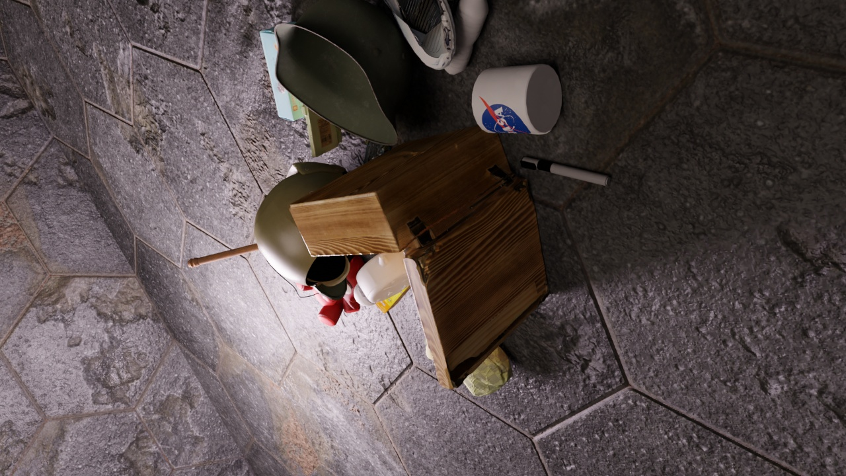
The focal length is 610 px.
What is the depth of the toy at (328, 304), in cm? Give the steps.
Opposite edges: (300, 290), (362, 257)
True span parallel to the image plane ≈ 16.2 cm
Apparent span = √((362 − 300)² + (290 − 257)²) = 70 px
Depth = focal length × true span ÷ apparent span = 610 × 16.2 ÷ 70 = 141.2 cm
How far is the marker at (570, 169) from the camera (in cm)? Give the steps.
Opposite edges: (519, 160), (609, 181)
True span parallel to the image plane ≈ 13.6 cm
Apparent span = √((609 − 519)² + (181 − 160)²) = 92 px
Depth = focal length × true span ÷ apparent span = 610 × 13.6 ÷ 92 = 90.2 cm
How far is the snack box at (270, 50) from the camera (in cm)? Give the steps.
Opposite edges: (267, 29), (294, 121)
True span parallel to the image plane ≈ 18.5 cm
Apparent span = √((294 − 267)² + (121 − 29)²) = 96 px
Depth = focal length × true span ÷ apparent span = 610 × 18.5 ÷ 96 = 117.6 cm
